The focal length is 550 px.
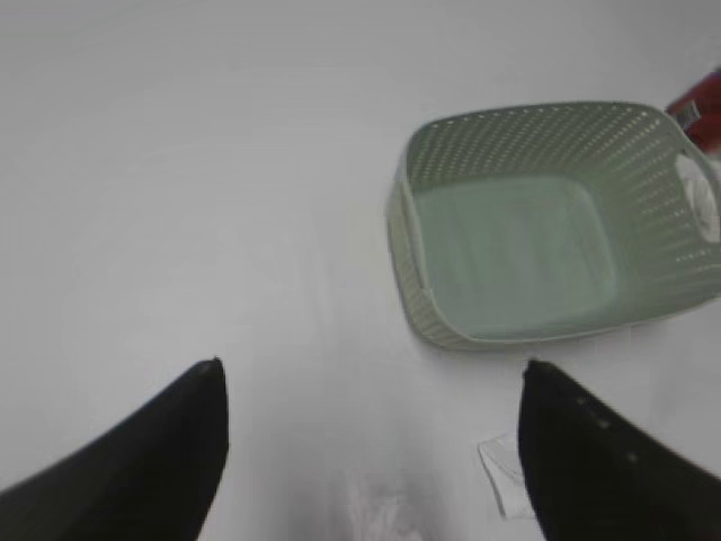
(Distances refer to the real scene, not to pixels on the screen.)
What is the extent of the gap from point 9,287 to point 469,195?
331mm

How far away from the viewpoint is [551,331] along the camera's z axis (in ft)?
1.340

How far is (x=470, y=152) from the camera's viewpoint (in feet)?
1.323

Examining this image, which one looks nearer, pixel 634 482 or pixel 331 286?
pixel 634 482

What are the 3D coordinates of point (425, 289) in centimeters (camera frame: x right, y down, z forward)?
(4.0, 2.3, 33.9)

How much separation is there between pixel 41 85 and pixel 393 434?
1.154ft

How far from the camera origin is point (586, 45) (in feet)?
1.737

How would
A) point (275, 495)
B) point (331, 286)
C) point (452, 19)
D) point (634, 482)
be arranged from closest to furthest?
point (634, 482) → point (275, 495) → point (331, 286) → point (452, 19)

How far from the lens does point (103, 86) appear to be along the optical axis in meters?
0.413

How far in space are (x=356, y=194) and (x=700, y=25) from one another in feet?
1.390

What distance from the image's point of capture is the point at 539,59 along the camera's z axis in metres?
0.512

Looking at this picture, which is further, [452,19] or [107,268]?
[452,19]

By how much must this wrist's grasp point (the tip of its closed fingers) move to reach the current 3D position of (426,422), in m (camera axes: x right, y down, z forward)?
(0.043, 0.086, 0.264)

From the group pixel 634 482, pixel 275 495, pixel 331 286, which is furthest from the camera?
pixel 331 286

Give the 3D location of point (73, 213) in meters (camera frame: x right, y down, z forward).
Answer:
(-0.194, -0.026, 0.378)

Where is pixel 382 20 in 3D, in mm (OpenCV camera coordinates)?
(19, -204, 491)

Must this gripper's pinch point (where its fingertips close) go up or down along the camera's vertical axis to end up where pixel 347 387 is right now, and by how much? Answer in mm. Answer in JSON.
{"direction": "down", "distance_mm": 61}

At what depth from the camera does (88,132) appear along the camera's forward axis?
0.399m

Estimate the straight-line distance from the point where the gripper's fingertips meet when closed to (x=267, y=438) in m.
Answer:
0.262

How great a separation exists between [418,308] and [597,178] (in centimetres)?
20.3

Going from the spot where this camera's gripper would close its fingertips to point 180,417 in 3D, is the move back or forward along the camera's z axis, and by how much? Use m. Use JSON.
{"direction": "back", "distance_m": 0.027}

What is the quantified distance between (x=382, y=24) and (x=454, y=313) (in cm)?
26.3

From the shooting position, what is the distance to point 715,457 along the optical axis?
1.412 ft

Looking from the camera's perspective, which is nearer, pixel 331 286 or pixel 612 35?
pixel 331 286

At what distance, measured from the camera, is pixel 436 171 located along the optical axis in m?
0.415

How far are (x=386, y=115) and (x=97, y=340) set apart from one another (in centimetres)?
27.4

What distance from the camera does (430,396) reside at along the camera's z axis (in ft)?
1.283
